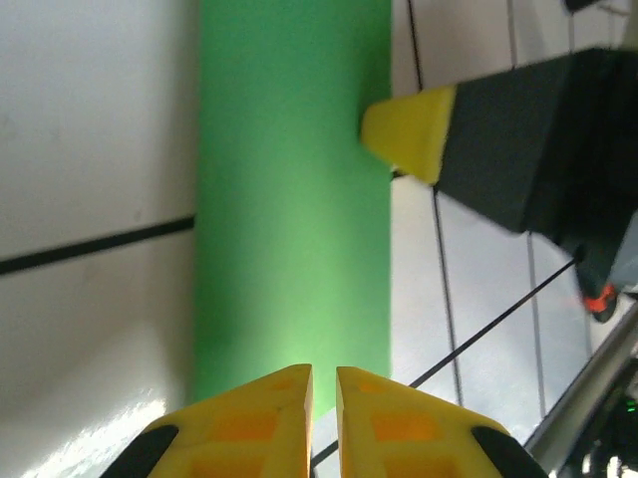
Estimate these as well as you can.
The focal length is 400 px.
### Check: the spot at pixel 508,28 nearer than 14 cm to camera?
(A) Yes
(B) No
(B)

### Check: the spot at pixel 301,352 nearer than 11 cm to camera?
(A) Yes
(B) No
(B)

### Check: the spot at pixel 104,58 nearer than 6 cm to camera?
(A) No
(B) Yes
(A)

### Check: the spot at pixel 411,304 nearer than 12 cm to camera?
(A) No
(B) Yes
(A)

